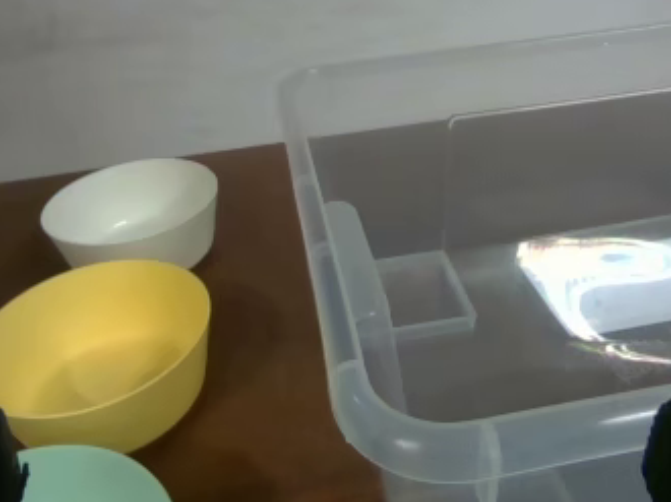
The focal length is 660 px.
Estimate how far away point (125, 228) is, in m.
0.493
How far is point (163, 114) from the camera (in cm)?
61.4
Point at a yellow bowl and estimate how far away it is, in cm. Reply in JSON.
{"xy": [86, 356], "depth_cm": 37.3}
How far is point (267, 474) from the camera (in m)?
0.299
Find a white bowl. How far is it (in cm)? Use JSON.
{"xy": [131, 212], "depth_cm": 49.8}
